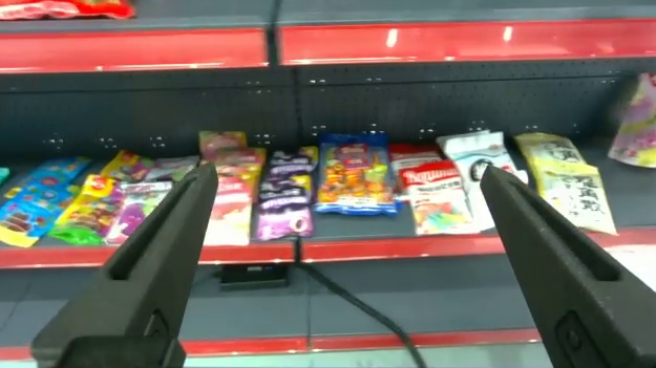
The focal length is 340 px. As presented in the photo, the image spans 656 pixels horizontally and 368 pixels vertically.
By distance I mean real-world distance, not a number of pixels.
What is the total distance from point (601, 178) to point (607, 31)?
0.540 metres

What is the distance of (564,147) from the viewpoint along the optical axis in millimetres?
834

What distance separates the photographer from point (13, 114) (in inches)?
30.63

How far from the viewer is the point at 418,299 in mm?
1002

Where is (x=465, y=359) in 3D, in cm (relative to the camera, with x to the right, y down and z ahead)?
(39.7, 50.7, 98.6)

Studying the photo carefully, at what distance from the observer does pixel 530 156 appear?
0.815 metres

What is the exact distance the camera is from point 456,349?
3.289 feet

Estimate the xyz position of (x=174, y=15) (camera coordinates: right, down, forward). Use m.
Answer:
(-0.179, -0.197, 0.405)

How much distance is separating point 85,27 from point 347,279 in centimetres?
86.4

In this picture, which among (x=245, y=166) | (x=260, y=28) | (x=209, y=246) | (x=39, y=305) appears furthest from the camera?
(x=39, y=305)

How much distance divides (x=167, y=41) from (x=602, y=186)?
0.902 m

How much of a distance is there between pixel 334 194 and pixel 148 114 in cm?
46.8

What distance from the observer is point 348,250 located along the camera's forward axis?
0.678 m

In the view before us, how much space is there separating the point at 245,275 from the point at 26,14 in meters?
0.772

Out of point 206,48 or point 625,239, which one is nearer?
point 206,48

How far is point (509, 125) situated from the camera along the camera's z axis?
85.7cm

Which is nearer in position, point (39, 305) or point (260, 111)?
point (260, 111)

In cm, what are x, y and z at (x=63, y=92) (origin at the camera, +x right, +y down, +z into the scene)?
(-57.5, -19.8, 74.9)

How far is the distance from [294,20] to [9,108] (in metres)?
0.777

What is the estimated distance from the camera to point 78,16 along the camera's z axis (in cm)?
40.3

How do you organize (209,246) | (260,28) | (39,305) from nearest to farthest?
(260,28)
(209,246)
(39,305)

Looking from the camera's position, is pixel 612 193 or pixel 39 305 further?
pixel 39 305

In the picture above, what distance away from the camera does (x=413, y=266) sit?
1.069 m
